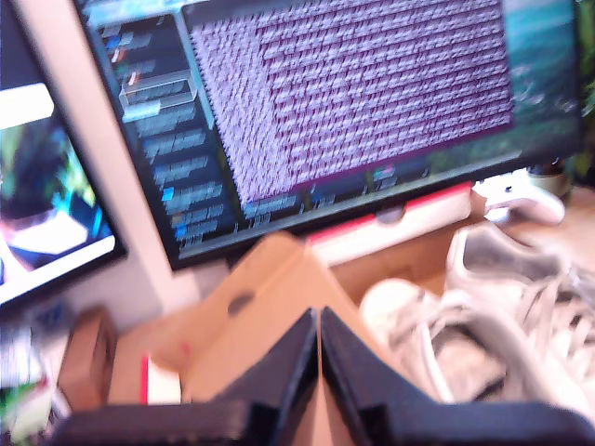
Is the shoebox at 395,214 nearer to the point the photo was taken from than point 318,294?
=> no
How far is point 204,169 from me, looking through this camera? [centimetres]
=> Estimated at 45.0 centimetres.
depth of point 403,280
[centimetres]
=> Maybe 52.8 centimetres.
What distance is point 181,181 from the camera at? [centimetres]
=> That's 44.9 centimetres.
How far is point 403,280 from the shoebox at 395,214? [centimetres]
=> I'd say 8.9 centimetres.
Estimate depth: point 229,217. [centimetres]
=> The depth is 47.0 centimetres.
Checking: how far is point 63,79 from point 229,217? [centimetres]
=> It comes to 22.7 centimetres.
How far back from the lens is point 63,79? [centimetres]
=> Around 45.0 centimetres.
